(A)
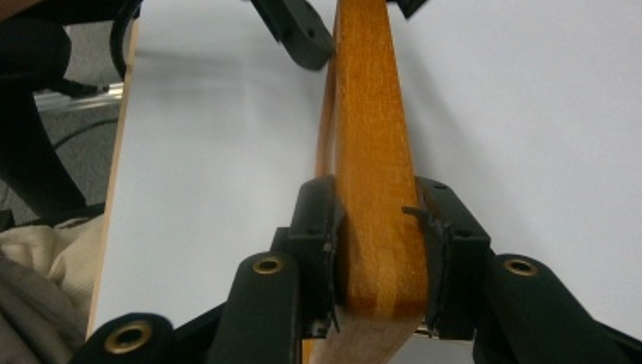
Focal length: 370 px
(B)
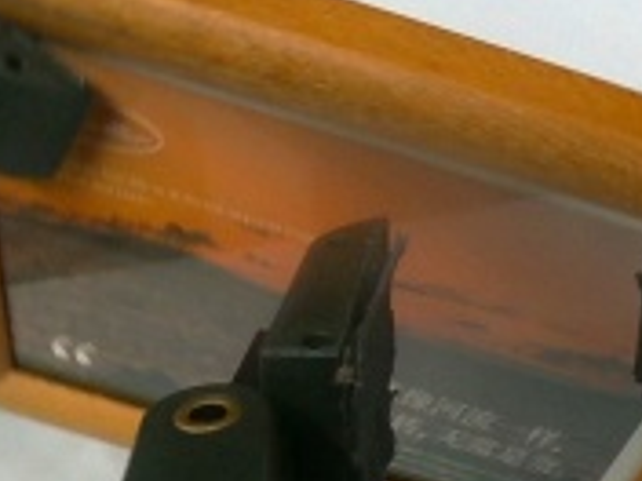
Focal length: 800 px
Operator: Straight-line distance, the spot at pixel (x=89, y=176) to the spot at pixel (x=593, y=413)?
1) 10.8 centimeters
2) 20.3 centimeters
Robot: 1
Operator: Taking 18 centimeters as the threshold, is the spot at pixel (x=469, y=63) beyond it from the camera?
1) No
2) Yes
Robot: 1
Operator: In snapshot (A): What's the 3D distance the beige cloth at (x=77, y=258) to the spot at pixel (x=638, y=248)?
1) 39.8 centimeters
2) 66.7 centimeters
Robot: 1
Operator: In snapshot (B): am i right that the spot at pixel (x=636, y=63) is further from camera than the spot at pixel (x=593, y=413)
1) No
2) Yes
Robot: 2
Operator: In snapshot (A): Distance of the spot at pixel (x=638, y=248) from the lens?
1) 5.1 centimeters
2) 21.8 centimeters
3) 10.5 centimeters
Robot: 2
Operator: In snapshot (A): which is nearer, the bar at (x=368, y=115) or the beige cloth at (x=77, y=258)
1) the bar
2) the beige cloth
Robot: 1
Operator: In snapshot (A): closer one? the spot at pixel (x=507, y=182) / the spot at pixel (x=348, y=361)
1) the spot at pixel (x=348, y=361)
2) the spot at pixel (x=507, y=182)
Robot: 1
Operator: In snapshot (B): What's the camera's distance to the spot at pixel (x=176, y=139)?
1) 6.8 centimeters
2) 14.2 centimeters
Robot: 2
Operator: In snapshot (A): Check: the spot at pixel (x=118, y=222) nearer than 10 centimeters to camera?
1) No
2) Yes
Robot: 1
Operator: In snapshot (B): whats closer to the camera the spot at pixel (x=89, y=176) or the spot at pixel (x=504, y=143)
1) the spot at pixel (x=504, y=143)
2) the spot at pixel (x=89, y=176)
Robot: 1
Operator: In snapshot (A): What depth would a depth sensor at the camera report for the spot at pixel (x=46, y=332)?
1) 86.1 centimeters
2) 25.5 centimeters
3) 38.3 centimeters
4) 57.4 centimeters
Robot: 2
